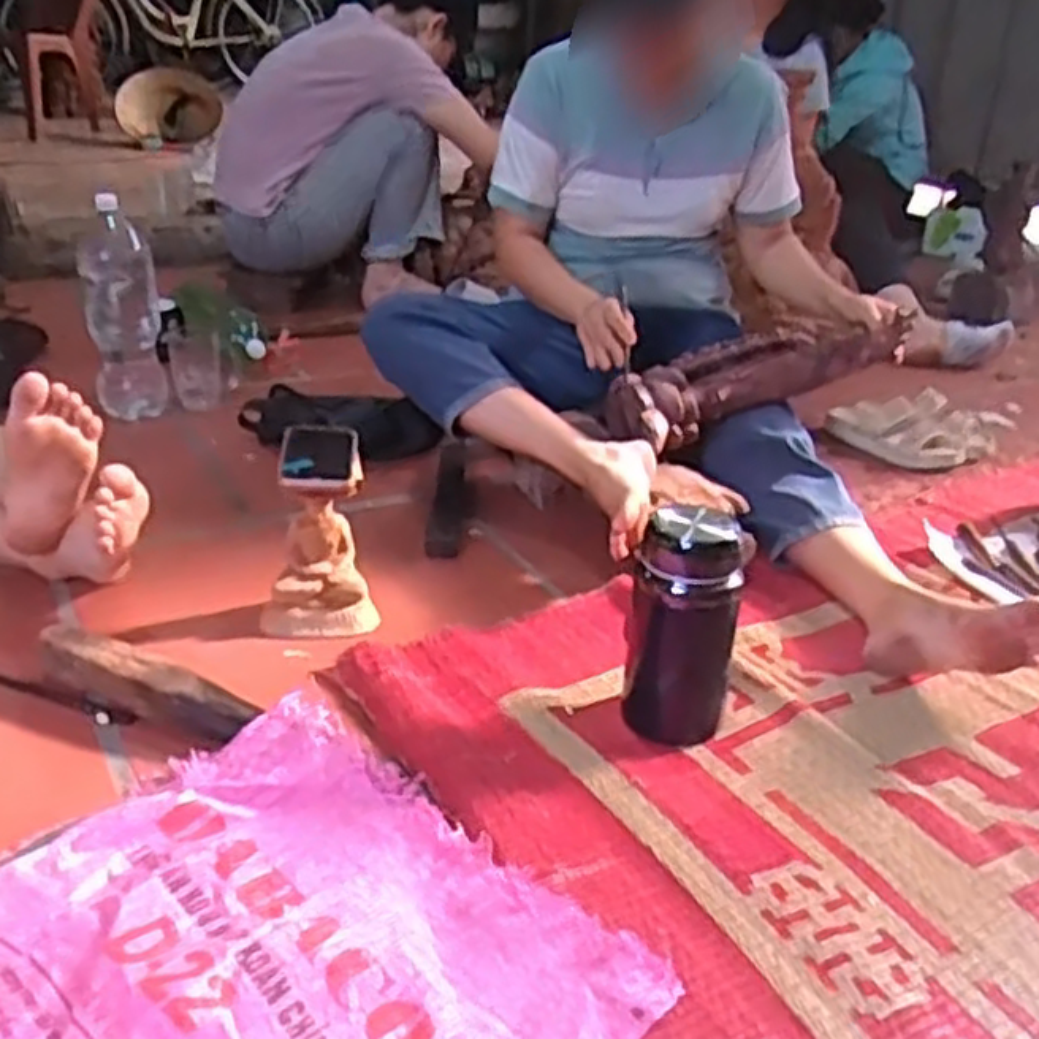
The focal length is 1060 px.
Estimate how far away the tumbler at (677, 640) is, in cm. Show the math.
Opposite edges: (694, 506), (672, 747)
Real size ≈ 22.2 cm
Size in pixels = sqrt((694 - 672)^2 + (747 - 506)^2) = 242 px
Distance from the camera = focal length * real size / size in pixels = 1060 * 22.2 / 242 = 97.2 cm
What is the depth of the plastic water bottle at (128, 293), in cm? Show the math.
Opposite edges: (105, 192), (138, 420)
Real size ≈ 34.6 cm
Size in pixels = sqrt((138 - 105)^2 + (420 - 192)^2) = 230 px
Distance from the camera = focal length * real size / size in pixels = 1060 * 34.6 / 230 = 159.5 cm
